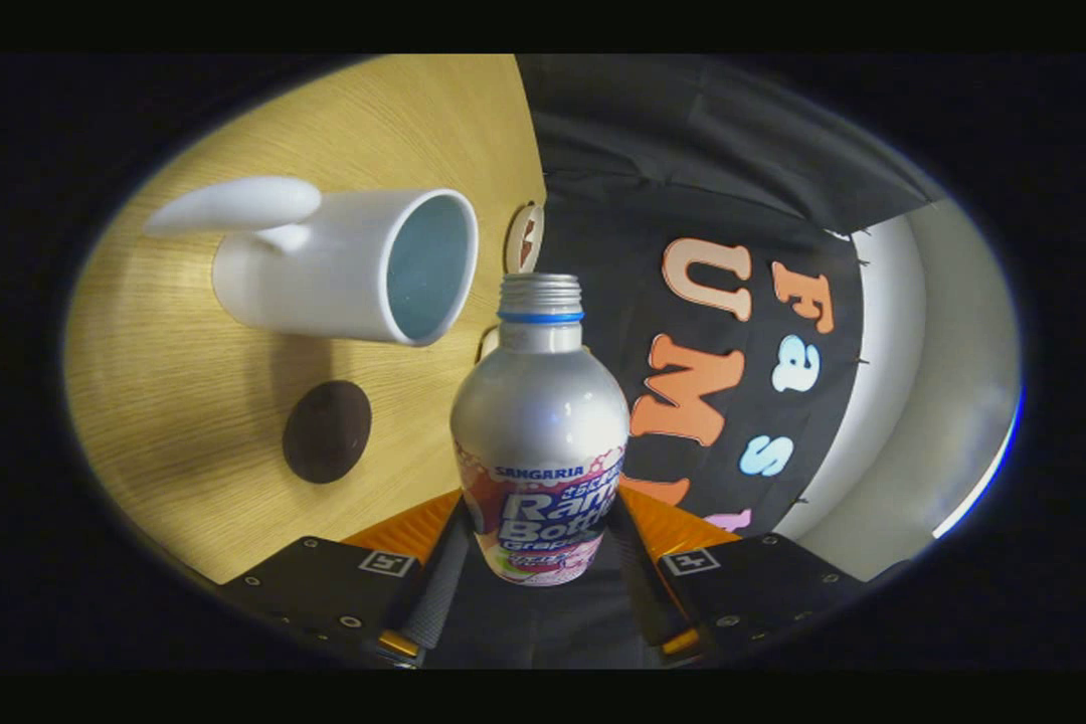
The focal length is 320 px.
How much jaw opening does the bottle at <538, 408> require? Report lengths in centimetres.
Probably around 6.1 centimetres.

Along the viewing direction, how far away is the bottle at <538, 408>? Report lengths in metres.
About 0.097 metres from the camera.

